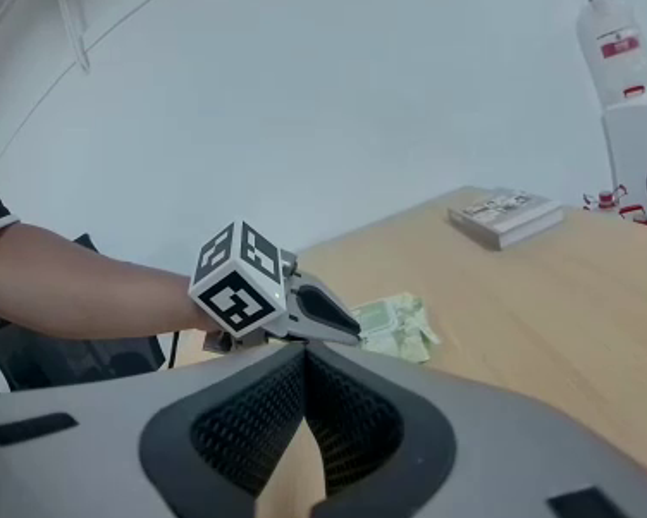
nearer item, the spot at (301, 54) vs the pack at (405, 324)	the pack at (405, 324)
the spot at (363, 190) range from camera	39 in
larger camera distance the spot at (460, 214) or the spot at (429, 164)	the spot at (429, 164)
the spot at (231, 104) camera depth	35 in
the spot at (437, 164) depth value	37 in
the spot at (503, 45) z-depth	30 in
